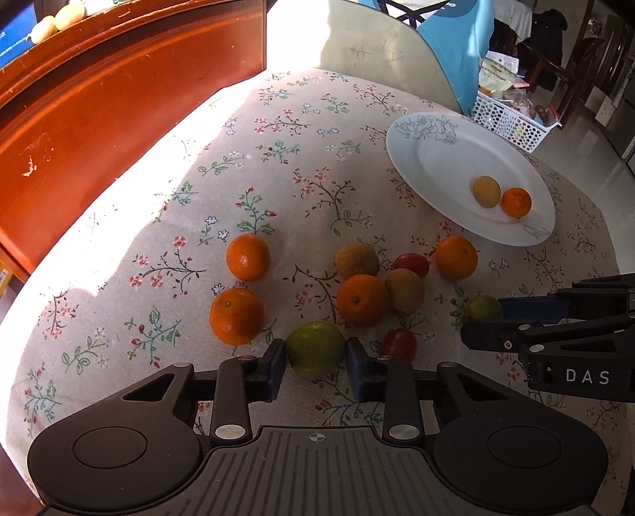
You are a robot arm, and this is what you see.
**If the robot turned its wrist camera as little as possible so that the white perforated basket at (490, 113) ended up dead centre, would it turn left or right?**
Right

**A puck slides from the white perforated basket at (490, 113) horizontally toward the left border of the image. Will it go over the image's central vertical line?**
Yes

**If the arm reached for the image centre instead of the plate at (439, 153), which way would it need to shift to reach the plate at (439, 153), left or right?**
Right

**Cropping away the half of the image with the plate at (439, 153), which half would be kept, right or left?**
Left

